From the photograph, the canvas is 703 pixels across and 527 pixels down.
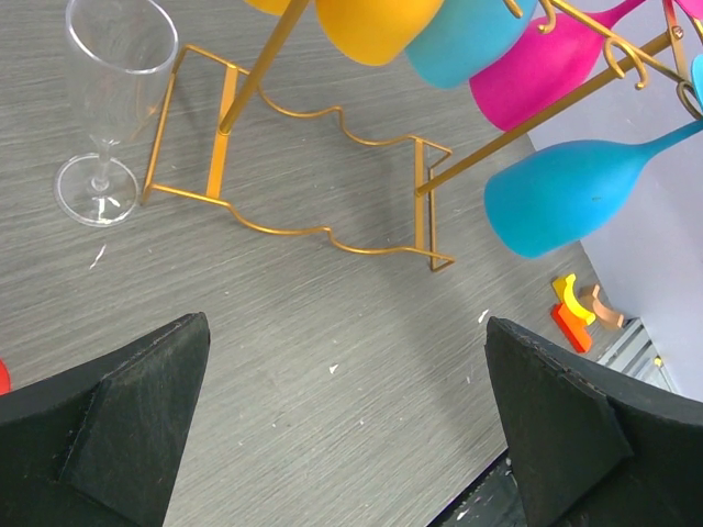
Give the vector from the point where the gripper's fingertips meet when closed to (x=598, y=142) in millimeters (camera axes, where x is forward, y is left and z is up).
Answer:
(200, -186, 109)

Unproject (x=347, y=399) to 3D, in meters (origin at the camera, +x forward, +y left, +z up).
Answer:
(0.485, 0.004, -0.139)

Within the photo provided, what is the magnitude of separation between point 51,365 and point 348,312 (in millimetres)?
276

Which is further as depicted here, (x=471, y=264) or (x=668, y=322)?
(x=668, y=322)

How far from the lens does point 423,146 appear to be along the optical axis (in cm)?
65.1

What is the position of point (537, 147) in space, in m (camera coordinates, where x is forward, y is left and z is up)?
(0.806, -0.318, 0.198)

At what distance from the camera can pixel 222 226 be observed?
1.539 feet

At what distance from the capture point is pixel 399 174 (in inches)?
24.15

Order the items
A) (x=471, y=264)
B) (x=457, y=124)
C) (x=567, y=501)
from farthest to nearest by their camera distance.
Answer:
(x=457, y=124) > (x=471, y=264) > (x=567, y=501)

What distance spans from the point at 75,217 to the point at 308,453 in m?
0.297

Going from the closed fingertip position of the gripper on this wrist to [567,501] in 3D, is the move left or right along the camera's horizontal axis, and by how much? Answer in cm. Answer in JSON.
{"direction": "right", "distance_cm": 4.5}

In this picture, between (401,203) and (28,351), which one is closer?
(28,351)

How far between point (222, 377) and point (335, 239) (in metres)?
0.194

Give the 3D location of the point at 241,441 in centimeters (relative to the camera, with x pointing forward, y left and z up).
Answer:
(42.0, 9.8, -15.9)

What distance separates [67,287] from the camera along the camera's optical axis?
386 millimetres

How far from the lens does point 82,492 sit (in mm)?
80

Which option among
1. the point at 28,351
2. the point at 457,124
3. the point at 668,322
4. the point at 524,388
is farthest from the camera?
the point at 668,322

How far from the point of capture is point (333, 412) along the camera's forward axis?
18.61 inches

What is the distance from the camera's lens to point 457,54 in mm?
394

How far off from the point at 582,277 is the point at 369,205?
16.06 inches

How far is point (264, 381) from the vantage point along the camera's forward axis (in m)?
0.447

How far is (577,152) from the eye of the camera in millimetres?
348

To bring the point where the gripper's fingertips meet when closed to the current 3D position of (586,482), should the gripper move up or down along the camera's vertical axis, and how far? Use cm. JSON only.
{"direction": "down", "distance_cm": 2.1}

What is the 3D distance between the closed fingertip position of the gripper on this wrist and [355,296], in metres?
0.377

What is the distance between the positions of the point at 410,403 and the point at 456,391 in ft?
0.232

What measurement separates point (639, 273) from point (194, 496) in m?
0.731
